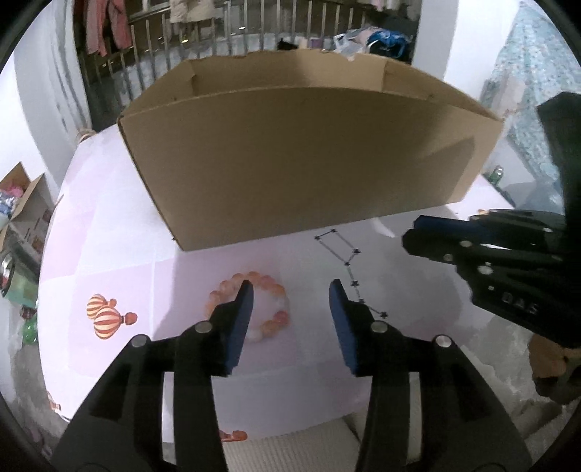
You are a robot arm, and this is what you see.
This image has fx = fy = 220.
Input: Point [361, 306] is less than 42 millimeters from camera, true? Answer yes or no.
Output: No
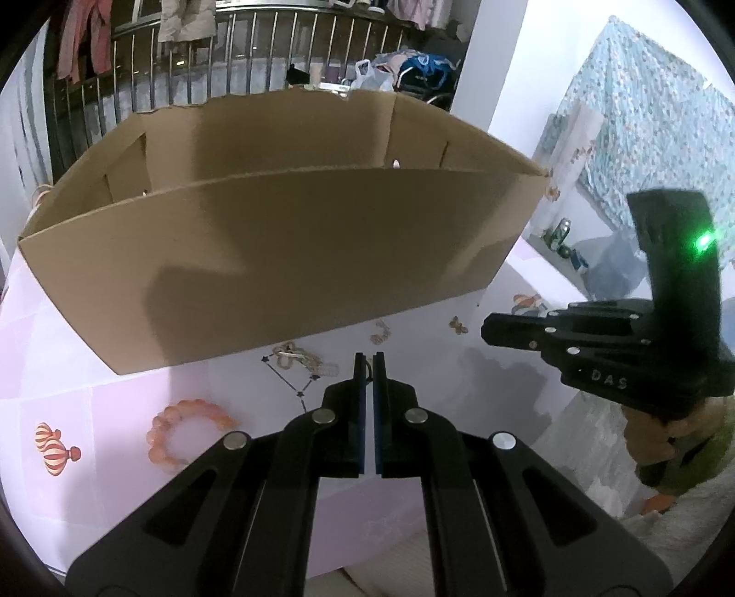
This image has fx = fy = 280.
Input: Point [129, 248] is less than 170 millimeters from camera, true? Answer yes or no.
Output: Yes
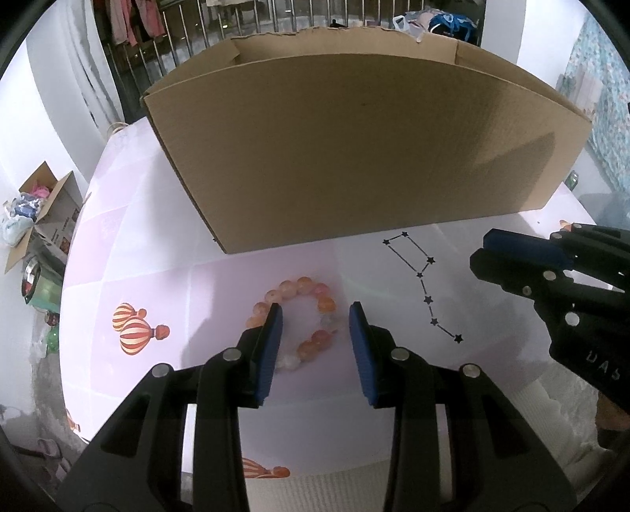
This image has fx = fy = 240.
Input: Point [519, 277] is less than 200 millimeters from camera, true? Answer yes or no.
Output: Yes
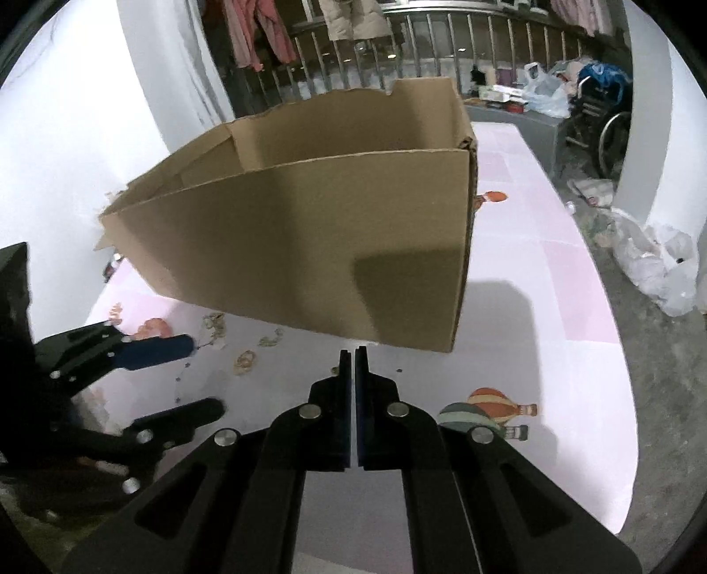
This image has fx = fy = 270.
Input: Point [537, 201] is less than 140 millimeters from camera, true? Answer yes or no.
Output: No
